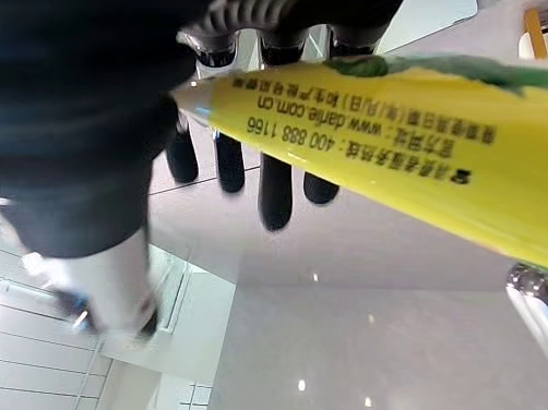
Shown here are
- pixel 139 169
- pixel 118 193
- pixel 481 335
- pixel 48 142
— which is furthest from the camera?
pixel 481 335

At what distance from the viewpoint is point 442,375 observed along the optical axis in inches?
54.91

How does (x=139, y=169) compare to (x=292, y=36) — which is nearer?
(x=139, y=169)

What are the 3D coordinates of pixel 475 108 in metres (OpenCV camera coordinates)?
(0.044, -0.021, 0.080)

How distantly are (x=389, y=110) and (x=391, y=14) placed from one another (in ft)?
0.120

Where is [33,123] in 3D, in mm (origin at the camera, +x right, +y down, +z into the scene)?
(-43, -14, 58)

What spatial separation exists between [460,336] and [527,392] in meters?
0.258

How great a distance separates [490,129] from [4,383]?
2.627 m

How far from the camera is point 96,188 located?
0.093 metres

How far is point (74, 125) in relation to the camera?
0.208 feet

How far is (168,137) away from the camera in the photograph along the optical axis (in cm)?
9.0

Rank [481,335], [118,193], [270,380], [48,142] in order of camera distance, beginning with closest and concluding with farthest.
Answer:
1. [48,142]
2. [118,193]
3. [481,335]
4. [270,380]

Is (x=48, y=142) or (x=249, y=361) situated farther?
(x=249, y=361)

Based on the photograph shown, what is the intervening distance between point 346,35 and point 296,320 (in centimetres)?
183.4

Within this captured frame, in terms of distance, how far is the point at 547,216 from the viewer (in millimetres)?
70

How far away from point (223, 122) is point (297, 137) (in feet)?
0.093

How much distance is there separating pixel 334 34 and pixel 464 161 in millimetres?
58

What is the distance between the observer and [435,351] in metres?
1.446

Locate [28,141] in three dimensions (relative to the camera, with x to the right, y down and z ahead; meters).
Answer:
(-0.046, -0.012, 0.061)

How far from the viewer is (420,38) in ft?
2.029

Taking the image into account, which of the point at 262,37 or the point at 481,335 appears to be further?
the point at 481,335

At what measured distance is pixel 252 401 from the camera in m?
1.736

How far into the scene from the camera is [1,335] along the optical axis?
6.179 feet
